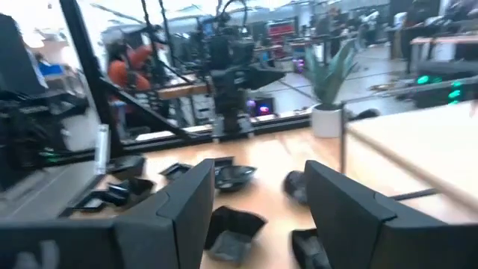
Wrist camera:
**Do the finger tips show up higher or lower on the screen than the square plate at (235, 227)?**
higher

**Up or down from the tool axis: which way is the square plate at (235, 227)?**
down

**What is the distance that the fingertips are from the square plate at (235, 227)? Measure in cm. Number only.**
29.0

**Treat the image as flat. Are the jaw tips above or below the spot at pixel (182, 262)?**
above

